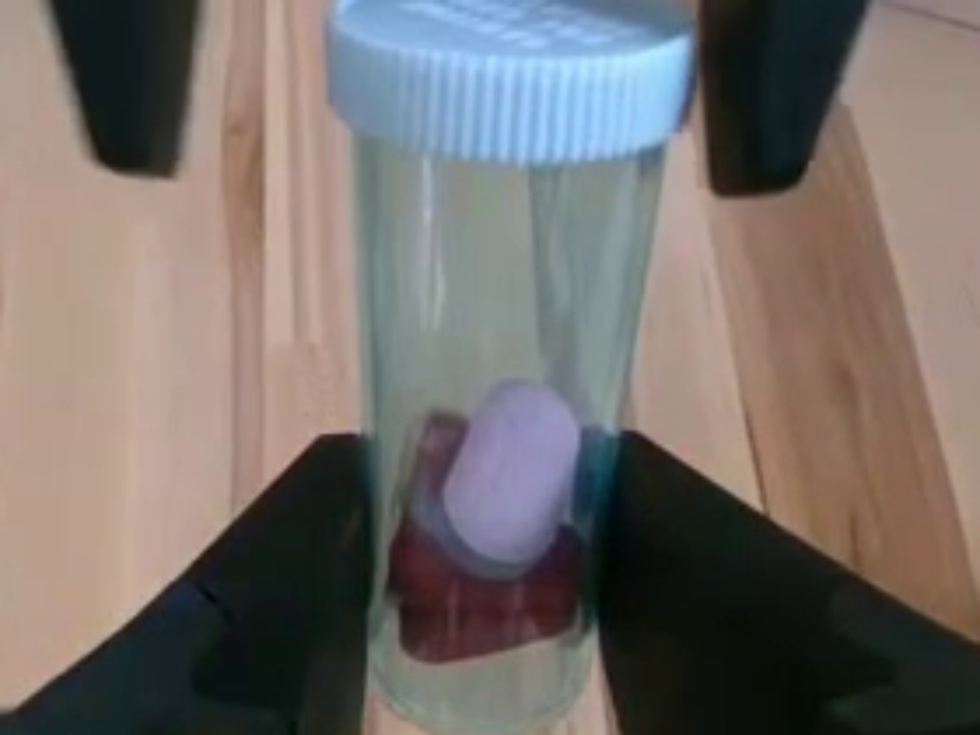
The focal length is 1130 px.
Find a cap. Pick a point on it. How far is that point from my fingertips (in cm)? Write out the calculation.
Where the fingertips would meet: pixel (494, 477), depth ≈ 10.9 cm
Cap: pixel (505, 64), depth ≈ 7.1 cm
Ahead = object depth − fingertip depth = 7.1 − 10.9 = -3.8 cm
Right of the fingertips ≈ -0.3 cm
Down from the fingertips ≈ -3.2 cm
Straight-line distance = √(ahead² + right² + down²) = √((-3.8)² + (-0.3)² + (-3.2)²) = 5.0 cm
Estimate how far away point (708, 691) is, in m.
0.073
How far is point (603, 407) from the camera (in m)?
0.088
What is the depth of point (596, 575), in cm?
9.4
